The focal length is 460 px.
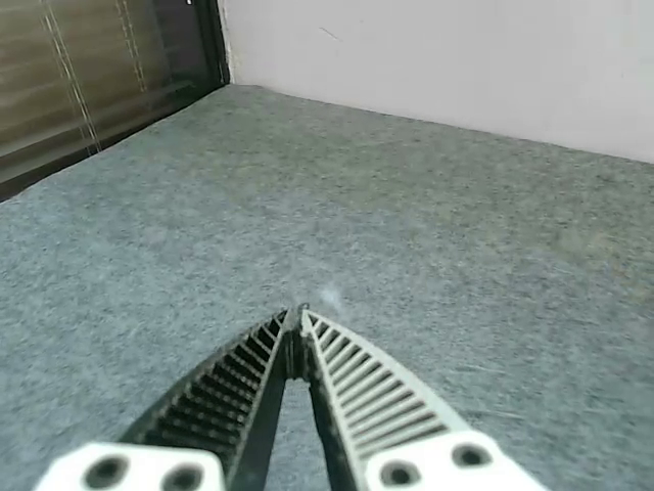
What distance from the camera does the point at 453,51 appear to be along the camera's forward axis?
1.416ft

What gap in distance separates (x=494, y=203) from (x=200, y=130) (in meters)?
0.301

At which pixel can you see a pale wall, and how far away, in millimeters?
[460, 60], 433 millimeters

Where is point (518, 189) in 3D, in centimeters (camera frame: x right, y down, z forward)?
(14.5, -4.3, 35.2)

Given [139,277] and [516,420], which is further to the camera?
[139,277]

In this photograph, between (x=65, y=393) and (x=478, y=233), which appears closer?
(x=65, y=393)

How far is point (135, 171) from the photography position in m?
0.421

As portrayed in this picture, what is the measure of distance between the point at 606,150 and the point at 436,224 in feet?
0.645

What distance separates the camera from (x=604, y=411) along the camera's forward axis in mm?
214

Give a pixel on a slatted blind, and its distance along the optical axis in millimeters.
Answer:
[82, 73], 489 millimeters

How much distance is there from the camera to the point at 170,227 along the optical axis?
1.150 feet

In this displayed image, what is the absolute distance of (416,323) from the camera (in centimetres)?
26.1

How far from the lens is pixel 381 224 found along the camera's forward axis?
333mm

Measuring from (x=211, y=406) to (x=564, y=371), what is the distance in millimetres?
201

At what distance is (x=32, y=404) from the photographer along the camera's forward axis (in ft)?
0.781

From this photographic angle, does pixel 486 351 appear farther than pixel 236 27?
No

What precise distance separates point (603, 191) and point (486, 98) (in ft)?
0.491

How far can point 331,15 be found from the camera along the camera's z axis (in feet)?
1.570

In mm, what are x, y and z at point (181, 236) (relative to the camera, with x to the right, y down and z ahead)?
(-108, -7, 340)
